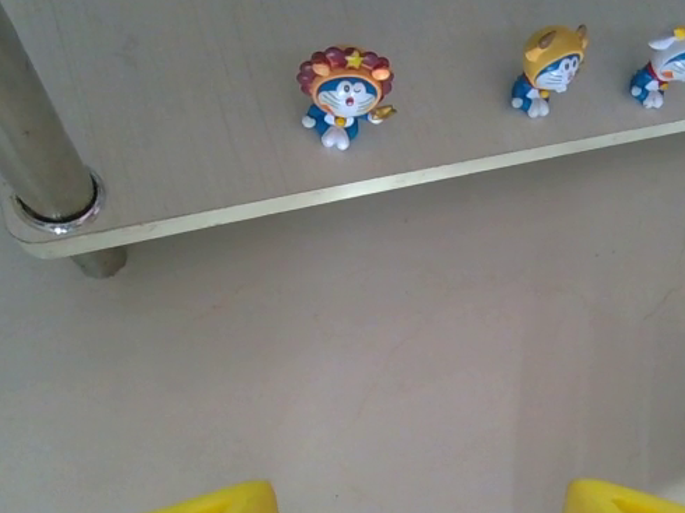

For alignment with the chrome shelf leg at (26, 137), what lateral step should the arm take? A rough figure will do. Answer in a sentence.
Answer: The TCP must translate sideways to align with the chrome shelf leg at (26, 137), by 117 millimeters left.
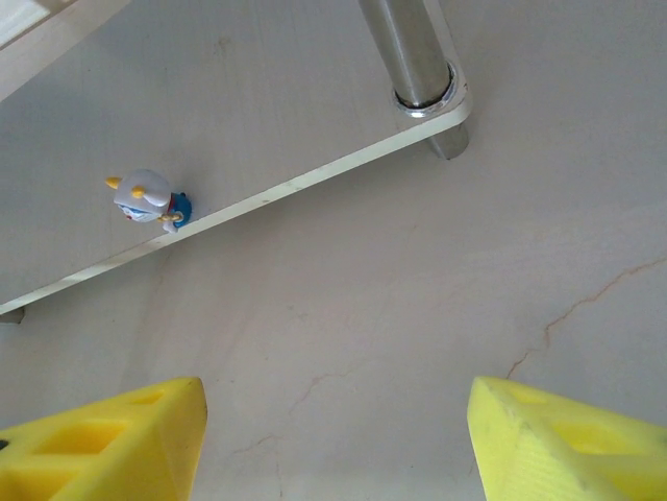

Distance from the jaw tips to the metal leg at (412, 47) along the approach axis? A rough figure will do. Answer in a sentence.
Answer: The remaining forward travel before the fingers are even with the metal leg at (412, 47) is 107 millimeters.
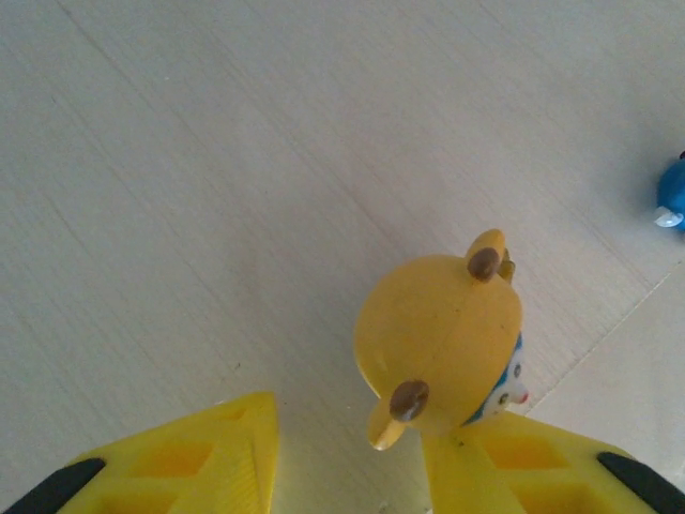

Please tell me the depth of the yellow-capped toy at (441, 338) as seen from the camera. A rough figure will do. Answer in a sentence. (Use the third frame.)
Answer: The image puts the yellow-capped toy at (441, 338) at a depth of 60 millimeters.
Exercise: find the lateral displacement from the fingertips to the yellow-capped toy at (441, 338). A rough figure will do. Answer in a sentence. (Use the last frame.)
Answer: Laterally, the yellow-capped toy at (441, 338) lies away from the gripper tips by 13 millimeters right.
